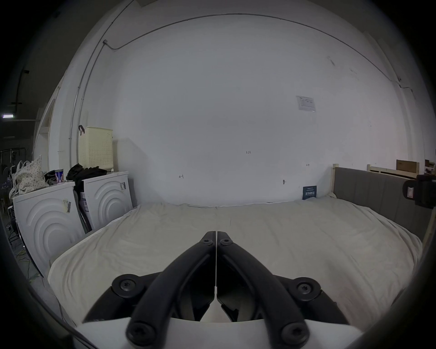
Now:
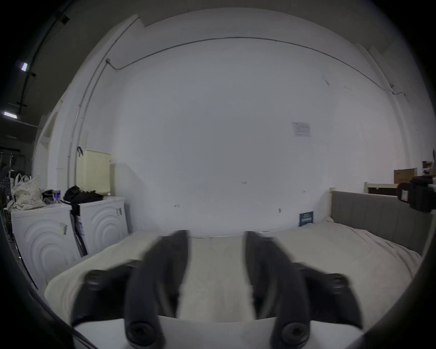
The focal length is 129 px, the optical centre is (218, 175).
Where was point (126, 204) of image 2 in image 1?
[130, 178]
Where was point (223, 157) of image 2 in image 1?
[227, 127]
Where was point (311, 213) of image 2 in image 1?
[315, 187]
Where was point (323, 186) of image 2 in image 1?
[327, 161]
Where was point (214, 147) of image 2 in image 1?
[218, 116]
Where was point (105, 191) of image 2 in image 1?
[108, 167]
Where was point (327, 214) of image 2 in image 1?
[330, 190]
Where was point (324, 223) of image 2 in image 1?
[327, 198]
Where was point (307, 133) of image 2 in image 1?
[311, 108]
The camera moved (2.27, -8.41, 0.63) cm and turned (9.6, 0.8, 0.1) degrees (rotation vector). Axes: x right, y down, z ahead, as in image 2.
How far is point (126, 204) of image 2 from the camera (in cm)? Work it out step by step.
Match in image 1: (130, 178)
Lens distortion: too large to triangulate
Depth by eye ≈ 123.7 cm
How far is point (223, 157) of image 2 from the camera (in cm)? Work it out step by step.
Match in image 1: (227, 127)
Lens distortion: small
Corrected for the turn = (227, 127) rotated by (-9.6, -0.8, -0.1) degrees = (225, 150)
Disparity in y = 150 − 157 = -7 px, too small to triangulate
Depth by eye ≈ 115.9 cm
